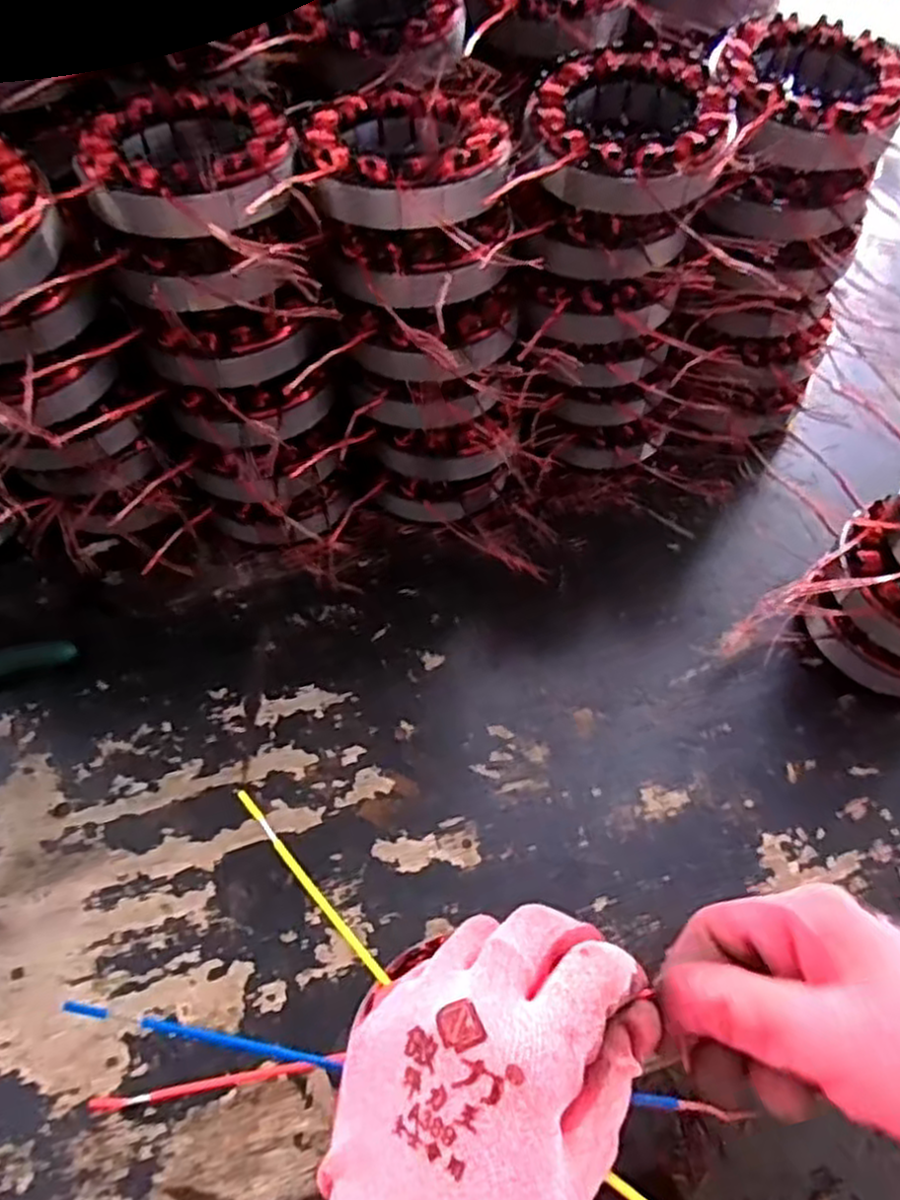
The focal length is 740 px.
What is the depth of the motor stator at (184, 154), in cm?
30.6
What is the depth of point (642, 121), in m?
0.31
